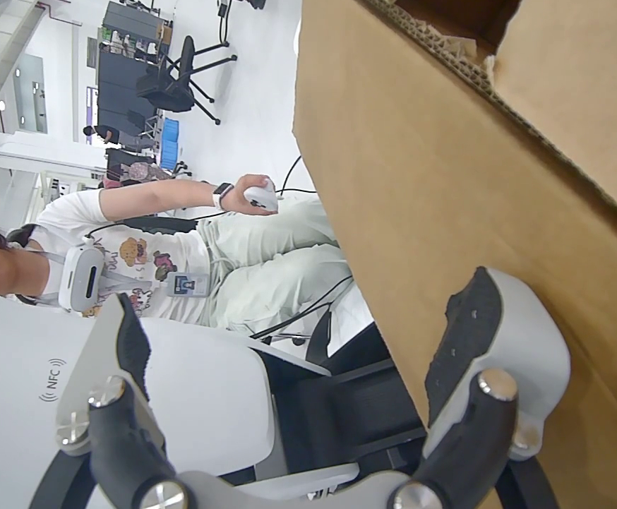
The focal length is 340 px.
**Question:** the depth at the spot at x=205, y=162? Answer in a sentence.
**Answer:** In camera coordinates, the spot at x=205, y=162 has a depth of 3314 millimetres.

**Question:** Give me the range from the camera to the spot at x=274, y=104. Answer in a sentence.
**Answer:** Relative to the camera, the spot at x=274, y=104 sits at a depth of 2095 millimetres.

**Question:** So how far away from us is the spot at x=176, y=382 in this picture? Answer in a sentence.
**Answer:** The spot at x=176, y=382 appears at a camera distance of 329 millimetres.

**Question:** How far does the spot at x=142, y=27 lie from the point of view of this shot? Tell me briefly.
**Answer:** The spot at x=142, y=27 is at a depth of 3768 millimetres.

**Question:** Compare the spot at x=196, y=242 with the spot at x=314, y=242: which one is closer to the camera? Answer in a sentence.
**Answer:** Comparing the spot at x=196, y=242 with the spot at x=314, y=242, the nearer to the camera is the spot at x=314, y=242.

